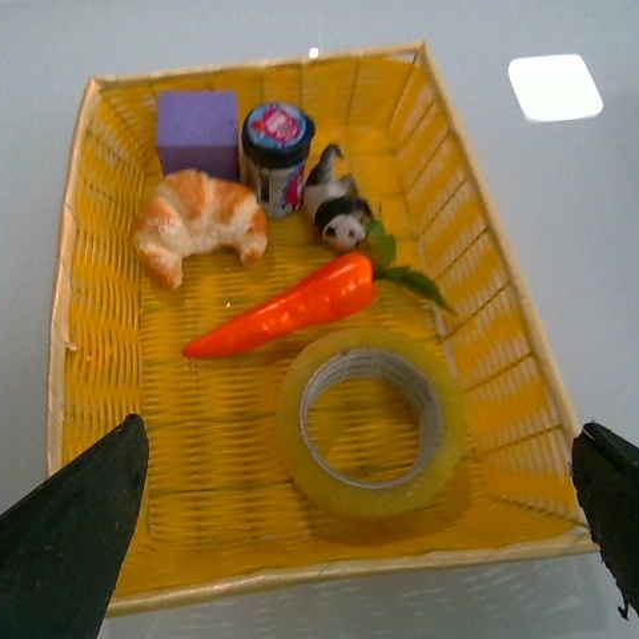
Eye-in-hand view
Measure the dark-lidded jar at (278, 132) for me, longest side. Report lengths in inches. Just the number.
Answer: 2.9
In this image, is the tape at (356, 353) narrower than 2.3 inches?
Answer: No
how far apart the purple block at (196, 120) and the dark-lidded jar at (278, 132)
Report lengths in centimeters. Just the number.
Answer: 7.1
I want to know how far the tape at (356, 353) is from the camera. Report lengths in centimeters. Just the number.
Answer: 31.8
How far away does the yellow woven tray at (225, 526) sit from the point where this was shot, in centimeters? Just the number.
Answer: 31.7
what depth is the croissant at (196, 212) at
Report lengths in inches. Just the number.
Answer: 14.5
